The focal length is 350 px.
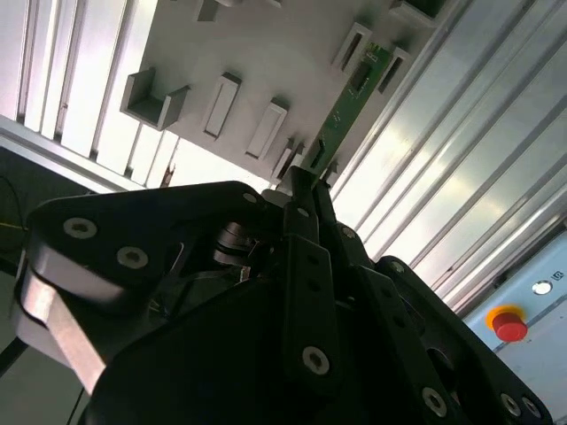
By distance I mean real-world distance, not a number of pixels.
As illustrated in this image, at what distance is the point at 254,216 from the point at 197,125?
0.240 meters

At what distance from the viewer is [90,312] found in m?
0.071

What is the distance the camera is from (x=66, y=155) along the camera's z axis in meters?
0.370

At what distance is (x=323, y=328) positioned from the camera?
2.90 inches

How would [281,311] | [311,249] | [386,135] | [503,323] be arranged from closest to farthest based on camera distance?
[281,311], [311,249], [386,135], [503,323]

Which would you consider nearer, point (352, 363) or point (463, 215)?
point (352, 363)

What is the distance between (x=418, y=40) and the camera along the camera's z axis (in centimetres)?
27.5

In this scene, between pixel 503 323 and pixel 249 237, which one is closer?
pixel 249 237

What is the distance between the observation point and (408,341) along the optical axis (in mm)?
80

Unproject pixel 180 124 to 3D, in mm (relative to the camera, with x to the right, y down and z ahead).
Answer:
(-96, -81, 331)

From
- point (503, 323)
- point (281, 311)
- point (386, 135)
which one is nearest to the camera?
point (281, 311)

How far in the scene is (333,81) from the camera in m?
0.296

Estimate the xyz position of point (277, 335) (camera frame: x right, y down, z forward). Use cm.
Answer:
(-0.1, 2.5, 7.1)

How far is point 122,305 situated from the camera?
0.231 feet

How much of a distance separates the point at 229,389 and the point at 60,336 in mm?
40

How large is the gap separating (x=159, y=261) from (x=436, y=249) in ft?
1.157

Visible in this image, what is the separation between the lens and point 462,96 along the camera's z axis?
0.972 ft

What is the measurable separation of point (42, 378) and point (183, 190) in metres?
1.798

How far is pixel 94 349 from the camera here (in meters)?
0.065

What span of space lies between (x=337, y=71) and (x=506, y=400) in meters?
0.264

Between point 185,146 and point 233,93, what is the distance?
81 mm

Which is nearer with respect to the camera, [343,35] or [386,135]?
[343,35]

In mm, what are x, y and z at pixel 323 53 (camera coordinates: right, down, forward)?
(34, -128, 287)
